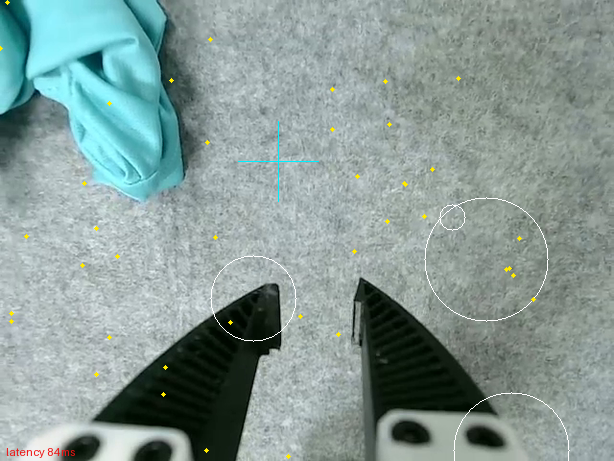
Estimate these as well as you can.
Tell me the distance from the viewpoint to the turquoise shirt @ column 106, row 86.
Approx. 18.2 cm

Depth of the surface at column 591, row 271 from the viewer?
Approx. 24.3 cm

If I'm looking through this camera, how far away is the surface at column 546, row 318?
Approx. 25.2 cm

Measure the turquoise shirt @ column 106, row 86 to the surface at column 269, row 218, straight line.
Approx. 10.0 cm

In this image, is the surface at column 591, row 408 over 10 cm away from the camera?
Yes

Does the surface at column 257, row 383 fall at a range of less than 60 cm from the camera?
Yes

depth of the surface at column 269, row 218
Approx. 23.8 cm

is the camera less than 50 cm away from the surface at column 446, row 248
Yes

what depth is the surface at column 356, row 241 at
Approx. 24.0 cm

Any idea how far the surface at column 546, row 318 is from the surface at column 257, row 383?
Approx. 17.4 cm

